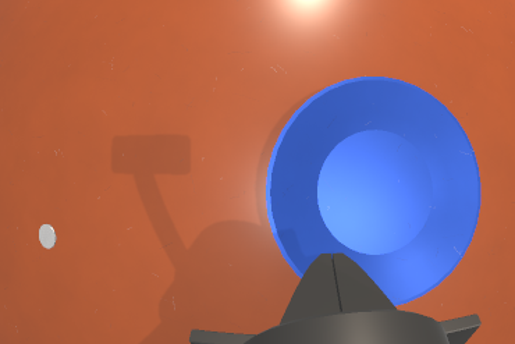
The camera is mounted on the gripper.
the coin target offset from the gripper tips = 238 mm left; 41 mm down; 34 mm forward.
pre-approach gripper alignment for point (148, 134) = 135 mm left; 26 mm up.
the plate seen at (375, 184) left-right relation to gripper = Right.
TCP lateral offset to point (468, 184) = 124 mm right.
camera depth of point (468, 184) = 210 mm.
